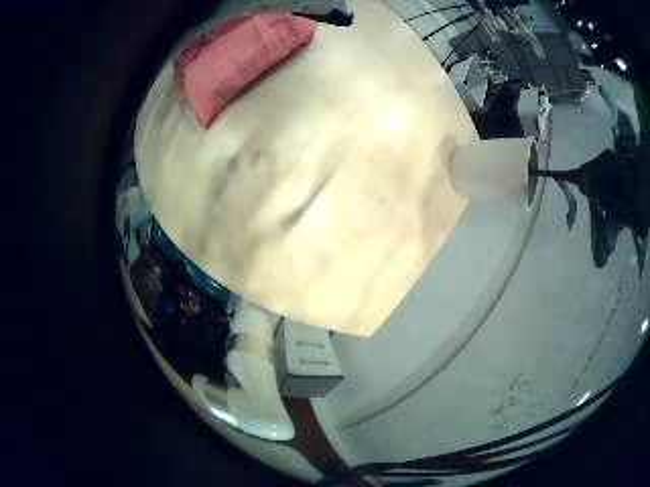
[request] Tell me which of the spot at pixel x=431, y=321 and the spot at pixel x=323, y=313 is more distant from the lens.
[reply] The spot at pixel x=431, y=321
[request] How far is the spot at pixel x=510, y=141 to the spot at pixel x=305, y=88? I need it in centimeters.
[reply] Roughly 44.8 cm
[request] In this image, which is closer: the spot at pixel x=510, y=141 or the spot at pixel x=464, y=256?
[reply] The spot at pixel x=510, y=141
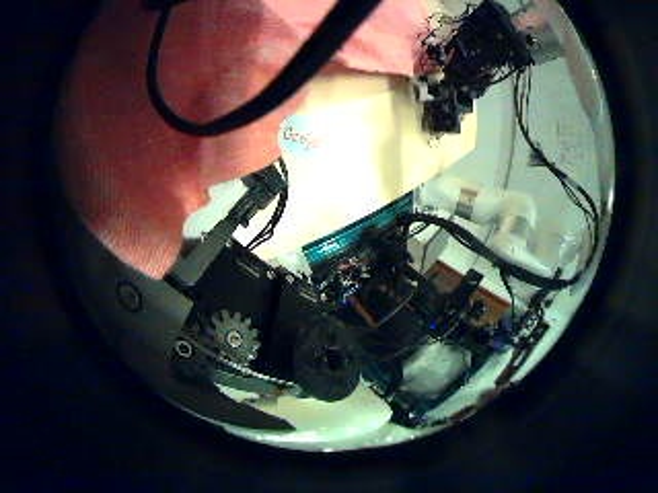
[request] Tell me which of the spot at pixel x=221, y=200 and the spot at pixel x=408, y=146 is more distant from the lens.
[reply] The spot at pixel x=408, y=146
[request] How far is the spot at pixel x=336, y=298 to the spot at pixel x=321, y=101? I need it in centimeters.
[reply] Roughly 62.0 cm
[request] In this image, which is closer: the spot at pixel x=336, y=298 or the spot at pixel x=334, y=187?
[reply] The spot at pixel x=334, y=187
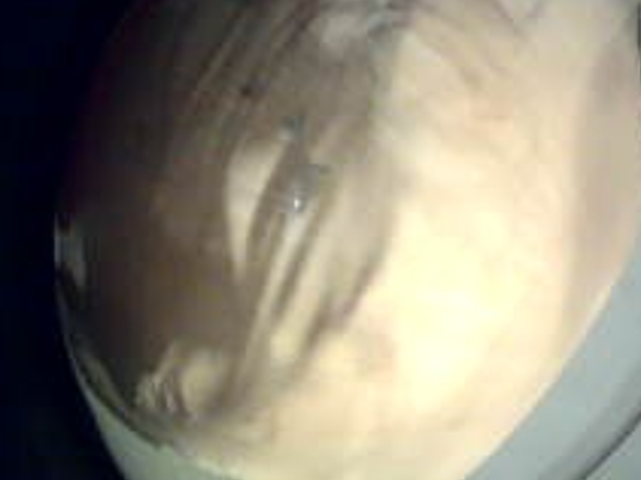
[request] Tell me which of the spot at pixel x=530, y=80 and the spot at pixel x=375, y=414 is more distant from the lens.
[reply] The spot at pixel x=375, y=414
[request] How far is the spot at pixel x=375, y=414 to the spot at pixel x=624, y=198? I need it in centimeters.
[reply] Roughly 21.4 cm
[request] In this image, which is closer: the spot at pixel x=341, y=426 or the spot at pixel x=505, y=150?
[reply] The spot at pixel x=505, y=150
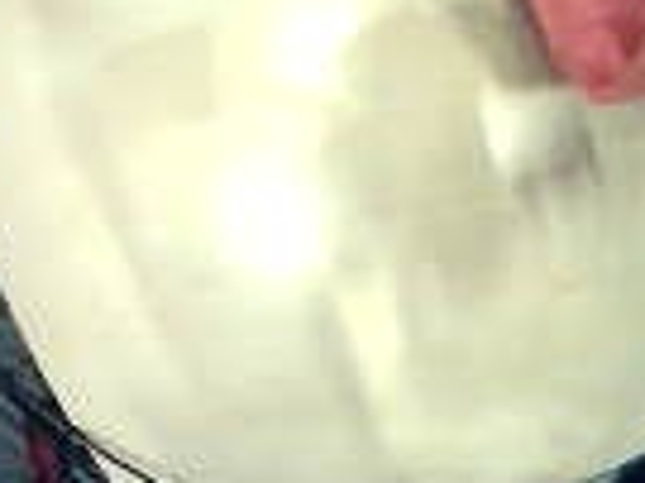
[request] Tell me which of the spot at pixel x=260, y=279 and the spot at pixel x=112, y=418 is more distant from the lens.
[reply] The spot at pixel x=112, y=418
[request] How far is the spot at pixel x=26, y=255 to the spot at pixel x=140, y=274? I need it in centimeters.
[reply] Roughly 11.0 cm
[request] In this image, which is closer: the spot at pixel x=26, y=255 or the spot at pixel x=432, y=279?
[reply] The spot at pixel x=432, y=279
